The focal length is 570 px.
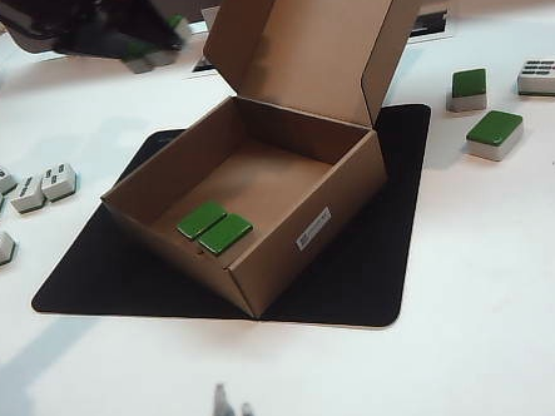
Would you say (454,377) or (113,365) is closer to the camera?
(454,377)

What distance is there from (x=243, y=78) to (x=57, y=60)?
61.4cm

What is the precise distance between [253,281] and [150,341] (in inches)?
4.40

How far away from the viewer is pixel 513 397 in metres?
0.35

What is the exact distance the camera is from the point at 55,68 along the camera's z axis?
1.06 metres

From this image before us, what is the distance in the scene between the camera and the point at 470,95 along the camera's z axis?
57.0 cm

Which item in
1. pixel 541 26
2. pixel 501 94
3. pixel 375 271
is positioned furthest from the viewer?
pixel 541 26

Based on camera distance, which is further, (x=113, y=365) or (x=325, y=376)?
(x=113, y=365)

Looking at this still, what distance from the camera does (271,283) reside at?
459 millimetres

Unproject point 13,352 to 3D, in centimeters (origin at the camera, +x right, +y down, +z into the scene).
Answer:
(-24.1, 13.2, 52.8)

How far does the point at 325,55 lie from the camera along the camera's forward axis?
567mm

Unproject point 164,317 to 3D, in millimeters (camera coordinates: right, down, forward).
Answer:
(-98, 95, 499)

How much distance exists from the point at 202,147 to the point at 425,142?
0.24 m

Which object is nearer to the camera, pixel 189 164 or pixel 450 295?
pixel 450 295

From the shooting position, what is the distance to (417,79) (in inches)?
25.76

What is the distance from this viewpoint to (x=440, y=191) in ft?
1.66

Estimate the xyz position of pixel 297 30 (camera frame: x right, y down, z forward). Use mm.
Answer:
(21, -187, 598)

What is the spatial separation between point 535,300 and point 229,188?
1.055 feet

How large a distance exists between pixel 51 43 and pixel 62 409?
32.5 centimetres

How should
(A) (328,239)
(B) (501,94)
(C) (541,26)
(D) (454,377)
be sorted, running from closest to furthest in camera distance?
(D) (454,377) < (A) (328,239) < (B) (501,94) < (C) (541,26)

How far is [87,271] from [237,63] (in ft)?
0.88

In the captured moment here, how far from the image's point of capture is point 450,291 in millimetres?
425

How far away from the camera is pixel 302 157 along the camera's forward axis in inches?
23.84
